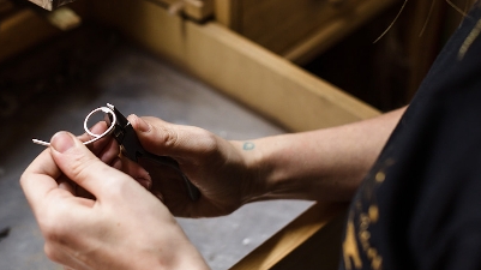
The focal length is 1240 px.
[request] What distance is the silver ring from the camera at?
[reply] 0.867 meters
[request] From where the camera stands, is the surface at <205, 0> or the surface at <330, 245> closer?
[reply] the surface at <330, 245>
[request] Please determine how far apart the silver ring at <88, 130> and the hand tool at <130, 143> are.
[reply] 0.031 meters
